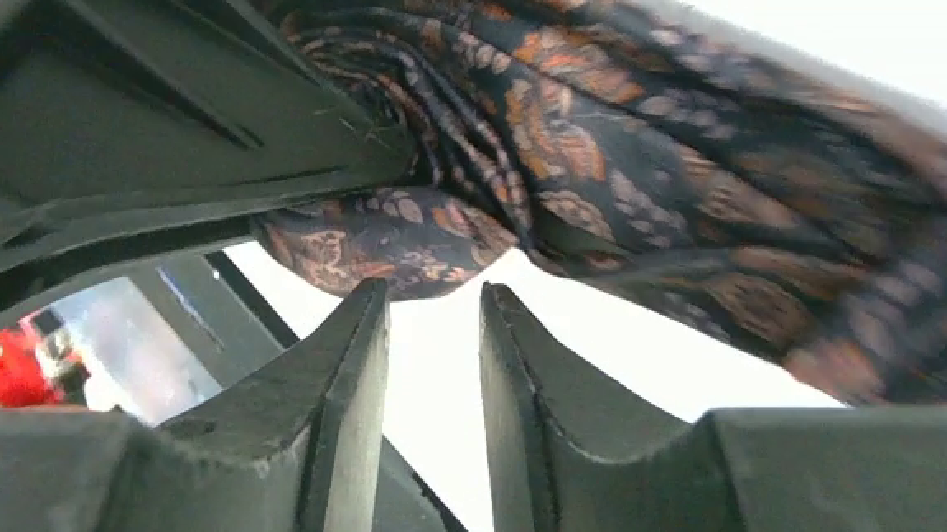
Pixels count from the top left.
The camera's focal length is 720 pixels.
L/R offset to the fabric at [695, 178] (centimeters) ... 4.8 right
